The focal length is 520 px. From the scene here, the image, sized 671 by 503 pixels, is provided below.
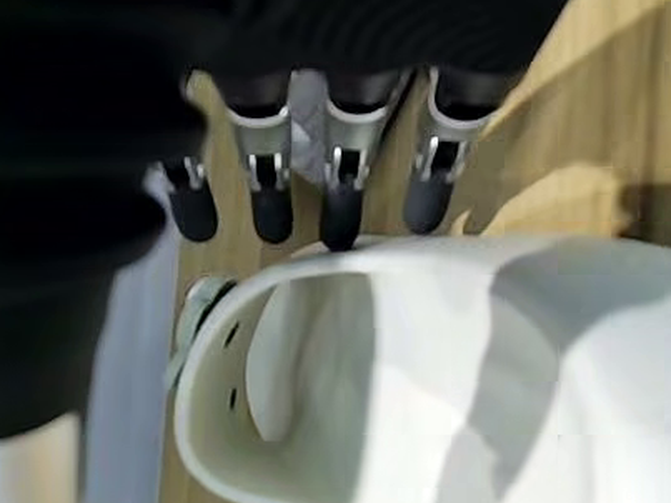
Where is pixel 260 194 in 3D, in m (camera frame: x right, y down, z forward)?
(-0.021, -0.015, 0.146)

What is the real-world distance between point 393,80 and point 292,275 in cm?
5.3

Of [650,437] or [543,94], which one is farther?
[543,94]

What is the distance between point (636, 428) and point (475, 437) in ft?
0.163

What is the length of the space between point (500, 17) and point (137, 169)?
50mm

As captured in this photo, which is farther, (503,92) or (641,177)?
(641,177)

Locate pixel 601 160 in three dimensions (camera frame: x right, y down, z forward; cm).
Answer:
(7.9, -2.6, 16.4)

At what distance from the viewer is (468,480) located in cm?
13.5

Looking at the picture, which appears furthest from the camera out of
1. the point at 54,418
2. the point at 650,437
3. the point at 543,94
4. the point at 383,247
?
the point at 543,94

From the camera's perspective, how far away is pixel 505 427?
4.87 inches

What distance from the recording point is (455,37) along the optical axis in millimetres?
76

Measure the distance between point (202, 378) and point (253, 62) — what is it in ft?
0.347

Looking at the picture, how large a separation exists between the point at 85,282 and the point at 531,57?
7.1 cm

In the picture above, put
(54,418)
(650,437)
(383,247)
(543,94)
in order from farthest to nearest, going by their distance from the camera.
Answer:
(543,94) > (383,247) > (650,437) > (54,418)

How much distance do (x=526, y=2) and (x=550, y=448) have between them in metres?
0.087

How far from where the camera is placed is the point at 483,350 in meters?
0.125

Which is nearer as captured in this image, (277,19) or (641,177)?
(277,19)

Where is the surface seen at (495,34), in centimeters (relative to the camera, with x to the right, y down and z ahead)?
(2.2, -2.9, 7.7)

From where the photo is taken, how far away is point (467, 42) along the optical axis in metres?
0.078

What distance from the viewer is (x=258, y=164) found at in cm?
13.8

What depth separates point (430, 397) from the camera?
0.148 m

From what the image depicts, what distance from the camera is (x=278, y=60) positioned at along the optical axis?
7.3 centimetres

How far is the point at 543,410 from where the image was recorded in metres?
0.114
